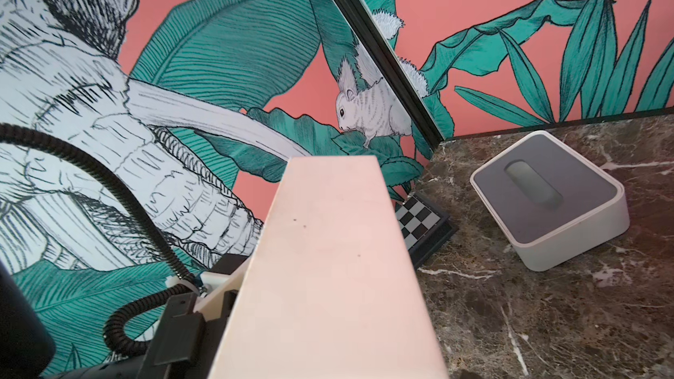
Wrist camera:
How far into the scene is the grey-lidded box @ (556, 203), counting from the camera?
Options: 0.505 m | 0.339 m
0.339 m
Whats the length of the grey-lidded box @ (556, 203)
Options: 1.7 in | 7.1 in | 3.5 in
7.1 in
